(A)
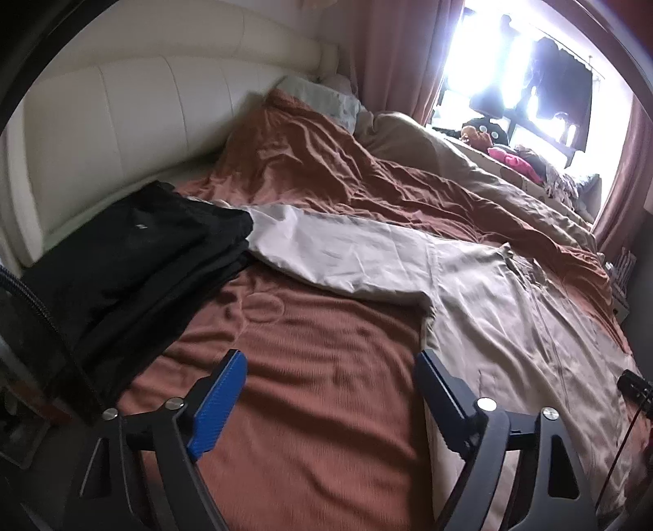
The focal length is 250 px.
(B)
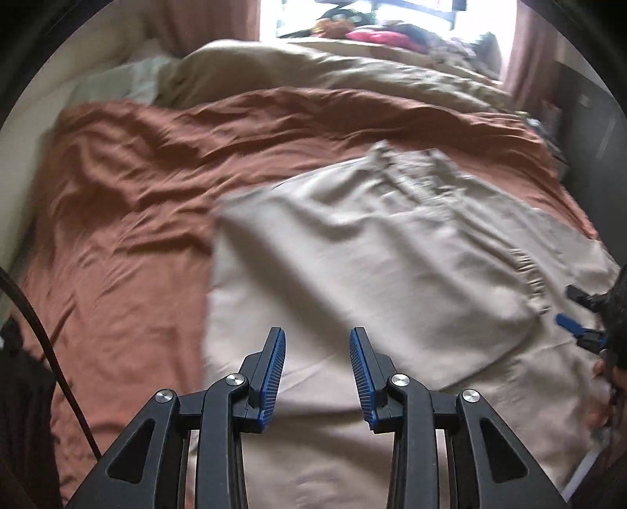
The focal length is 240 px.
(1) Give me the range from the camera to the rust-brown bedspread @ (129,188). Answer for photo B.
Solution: 0.360 metres or so.
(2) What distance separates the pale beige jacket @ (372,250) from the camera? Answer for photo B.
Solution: Maybe 0.289 metres.
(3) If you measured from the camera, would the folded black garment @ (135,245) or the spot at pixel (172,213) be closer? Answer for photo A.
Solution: The closer one is the folded black garment @ (135,245).
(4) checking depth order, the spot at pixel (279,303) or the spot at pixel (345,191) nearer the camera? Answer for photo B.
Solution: That's the spot at pixel (279,303).
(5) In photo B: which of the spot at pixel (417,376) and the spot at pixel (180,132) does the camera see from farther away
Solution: The spot at pixel (180,132) lies farther out.
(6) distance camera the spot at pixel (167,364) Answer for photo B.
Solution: Depth: 0.211 metres.
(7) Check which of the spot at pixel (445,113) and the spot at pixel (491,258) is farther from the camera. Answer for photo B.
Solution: The spot at pixel (445,113) is the farther one.
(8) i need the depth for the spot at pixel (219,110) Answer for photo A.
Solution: I'd say 0.607 metres.
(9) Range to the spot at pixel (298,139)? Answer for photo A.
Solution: I'd estimate 0.653 metres.
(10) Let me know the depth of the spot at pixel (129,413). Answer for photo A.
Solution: 0.169 metres.
